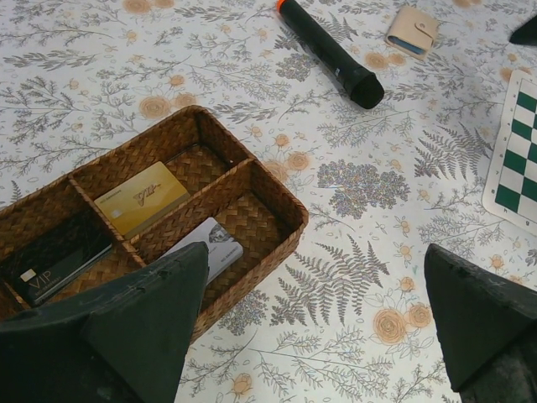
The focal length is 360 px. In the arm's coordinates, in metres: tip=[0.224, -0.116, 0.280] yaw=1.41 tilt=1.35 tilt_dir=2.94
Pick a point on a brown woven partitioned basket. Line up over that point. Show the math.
Brown woven partitioned basket: at (239, 195)
Where the gripper would land: (265, 334)
Offset right in the picture ~ -0.043 m
Offset up in the picture ~ 0.158 m
Picture right, in the arm's axes = (cos(yaw), sin(yaw)) = (cos(1.41), sin(1.41)) = (0.160, 0.987)
Picture up, in the arm's axes = (-sin(yaw), cos(yaw)) = (-0.987, 0.160)
Move = offset right * picture right + offset up * picture up = -0.043 * (0.160, 0.987) + 0.158 * (-0.987, 0.160) = (-0.163, -0.017) m
Target = tip + move = (0.224, -0.116) + (-0.163, -0.017) = (0.061, -0.133) m
Distance to move = sqrt((-0.163)**2 + (-0.017)**2) = 0.164 m
Lined up already (within 0.02 m)? 0.164 >= 0.02, so no
